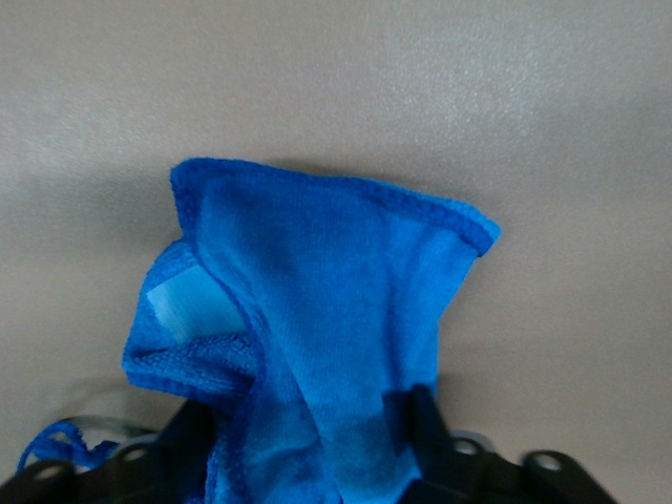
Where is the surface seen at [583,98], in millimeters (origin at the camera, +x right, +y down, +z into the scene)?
(76, -48, 125)

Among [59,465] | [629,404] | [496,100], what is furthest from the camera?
[629,404]

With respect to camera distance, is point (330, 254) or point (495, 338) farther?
point (495, 338)

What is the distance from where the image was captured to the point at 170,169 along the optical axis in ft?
0.45

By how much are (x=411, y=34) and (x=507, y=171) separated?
0.173 feet

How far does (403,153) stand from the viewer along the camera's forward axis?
132mm

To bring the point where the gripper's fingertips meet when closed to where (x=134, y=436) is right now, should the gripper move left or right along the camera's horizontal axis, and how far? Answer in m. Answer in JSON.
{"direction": "left", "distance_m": 0.072}

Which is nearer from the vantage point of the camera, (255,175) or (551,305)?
(255,175)

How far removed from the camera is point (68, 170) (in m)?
0.14

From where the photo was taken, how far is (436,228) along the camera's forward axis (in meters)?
0.12

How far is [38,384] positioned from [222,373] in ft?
0.29

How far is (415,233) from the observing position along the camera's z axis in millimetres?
126

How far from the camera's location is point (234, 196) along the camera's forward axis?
119 mm

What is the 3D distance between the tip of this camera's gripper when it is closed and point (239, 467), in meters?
0.04

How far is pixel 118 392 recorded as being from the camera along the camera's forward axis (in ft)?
0.52

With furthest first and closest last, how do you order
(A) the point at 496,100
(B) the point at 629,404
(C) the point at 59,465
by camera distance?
(B) the point at 629,404
(A) the point at 496,100
(C) the point at 59,465

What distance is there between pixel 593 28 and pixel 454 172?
0.189ft

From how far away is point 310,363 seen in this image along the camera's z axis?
0.392 feet

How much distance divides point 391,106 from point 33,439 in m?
0.19

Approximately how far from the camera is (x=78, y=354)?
0.15 metres

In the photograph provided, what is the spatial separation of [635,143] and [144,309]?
166 millimetres

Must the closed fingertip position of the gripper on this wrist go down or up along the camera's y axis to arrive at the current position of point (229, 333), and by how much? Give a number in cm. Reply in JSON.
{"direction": "up", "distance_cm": 3.4}

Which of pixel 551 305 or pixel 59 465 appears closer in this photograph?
pixel 59 465

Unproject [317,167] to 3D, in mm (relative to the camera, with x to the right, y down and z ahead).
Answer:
(-7, -28, 134)

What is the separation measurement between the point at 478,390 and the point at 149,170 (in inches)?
5.56

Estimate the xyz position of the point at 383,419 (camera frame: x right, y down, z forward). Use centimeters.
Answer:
(1.4, 5.2, 12.7)

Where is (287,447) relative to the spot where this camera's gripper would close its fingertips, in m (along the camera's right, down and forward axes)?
(-0.005, 0.000, -0.038)
